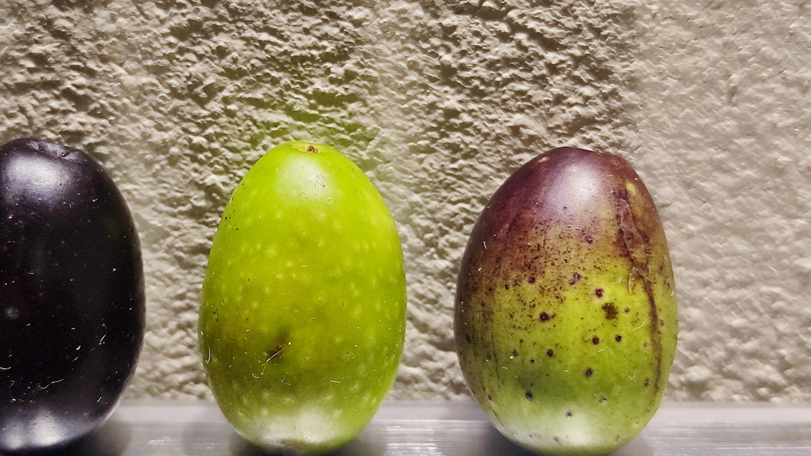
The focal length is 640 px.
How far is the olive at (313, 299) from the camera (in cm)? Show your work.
Endpoints: (319, 145), (288, 455)
Real span: about 2.4 cm
Apparent span = sqrt((319 - 288)^2 + (455 - 145)^2) = 312 px
Distance = focal length * real span / apparent span = 640 * 2.4 / 312 = 4.9 cm
